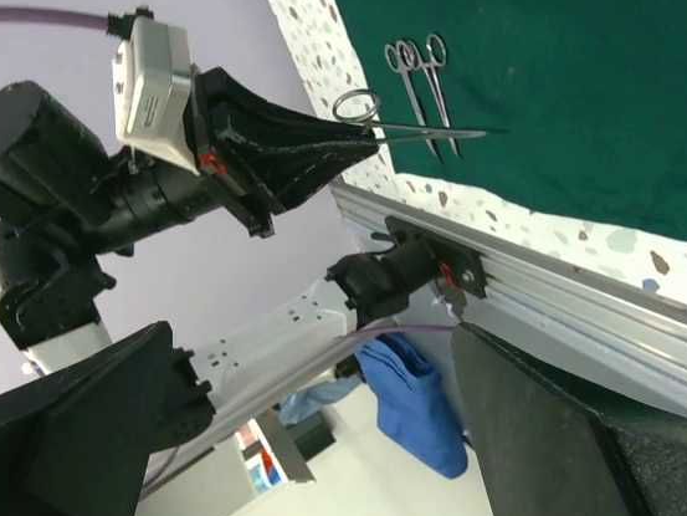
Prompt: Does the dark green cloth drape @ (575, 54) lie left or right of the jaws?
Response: Confirmed: right.

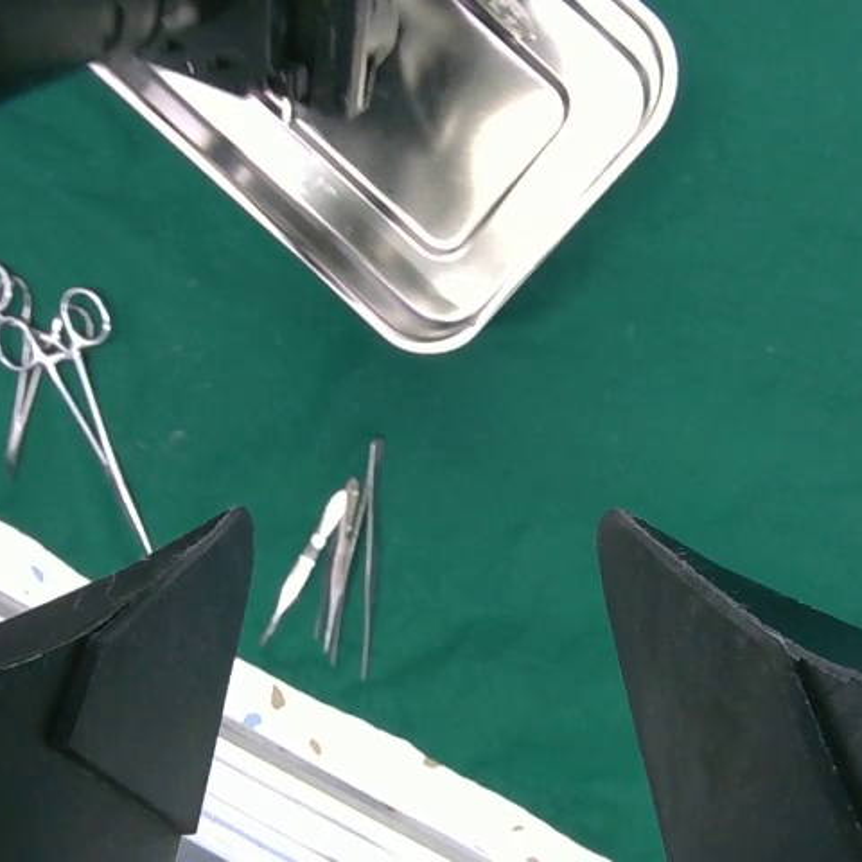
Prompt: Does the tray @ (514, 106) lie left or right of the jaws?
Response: Confirmed: right.

